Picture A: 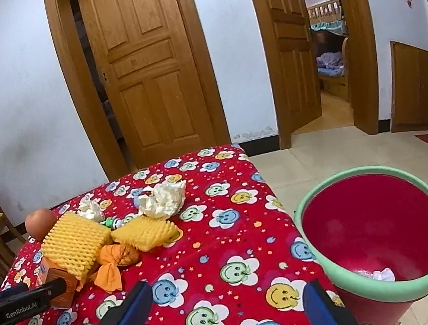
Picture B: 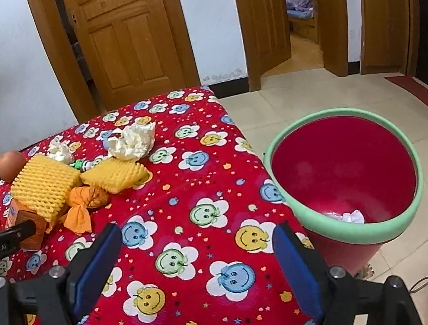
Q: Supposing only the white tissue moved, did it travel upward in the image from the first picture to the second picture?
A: yes
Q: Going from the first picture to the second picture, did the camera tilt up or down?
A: down
